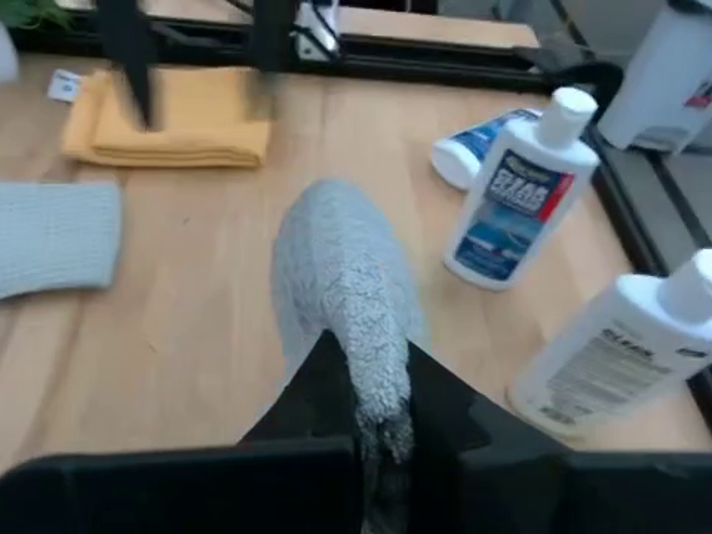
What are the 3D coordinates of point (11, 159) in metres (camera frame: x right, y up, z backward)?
(-0.339, 0.106, -0.449)

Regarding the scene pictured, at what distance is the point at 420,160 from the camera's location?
0.533m

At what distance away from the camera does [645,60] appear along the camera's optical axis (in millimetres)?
1889

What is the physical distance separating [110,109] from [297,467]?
52.9cm

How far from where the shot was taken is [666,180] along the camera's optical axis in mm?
2044

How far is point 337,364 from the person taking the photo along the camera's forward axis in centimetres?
8.5

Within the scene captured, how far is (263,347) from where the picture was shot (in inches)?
14.60

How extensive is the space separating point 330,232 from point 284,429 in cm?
6.4

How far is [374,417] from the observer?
0.075 metres

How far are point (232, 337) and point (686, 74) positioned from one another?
6.861ft

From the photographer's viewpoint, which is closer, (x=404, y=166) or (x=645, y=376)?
(x=645, y=376)

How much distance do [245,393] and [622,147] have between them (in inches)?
88.46

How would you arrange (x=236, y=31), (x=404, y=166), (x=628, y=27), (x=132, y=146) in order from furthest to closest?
(x=628, y=27) → (x=236, y=31) → (x=404, y=166) → (x=132, y=146)

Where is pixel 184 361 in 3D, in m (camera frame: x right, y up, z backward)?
(-0.130, -0.071, -0.354)

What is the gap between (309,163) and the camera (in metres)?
0.504

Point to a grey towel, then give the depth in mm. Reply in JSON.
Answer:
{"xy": [347, 303], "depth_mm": 96}

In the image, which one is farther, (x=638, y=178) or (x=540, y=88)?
(x=638, y=178)

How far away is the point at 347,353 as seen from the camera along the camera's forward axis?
89mm
